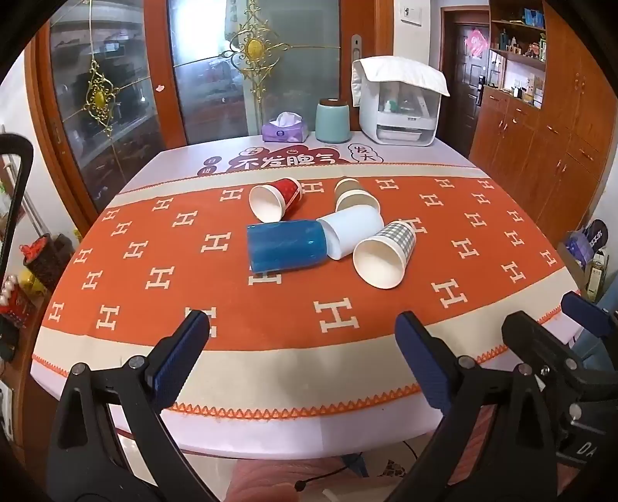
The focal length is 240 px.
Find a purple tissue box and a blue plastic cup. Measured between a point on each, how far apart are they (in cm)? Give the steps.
Purple tissue box: pixel (297, 133), depth ≈ 69.1 cm
Blue plastic cup: pixel (297, 243), depth ≈ 31.1 cm
Offset in the image plane ≈ 34.5 cm
Depth offset = 69.1 - 31.1 = 38.0 cm
Straight-line distance = √(offset in the image plane² + depth offset²) = √(34.5² + 38.0²) = 51.3 cm
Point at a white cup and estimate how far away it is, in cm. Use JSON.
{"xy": [381, 256], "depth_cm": 30.8}
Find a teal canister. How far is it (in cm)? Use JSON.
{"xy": [333, 112], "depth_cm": 63.4}
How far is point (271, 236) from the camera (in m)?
0.31
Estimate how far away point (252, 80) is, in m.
0.68
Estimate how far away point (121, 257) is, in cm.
36.0
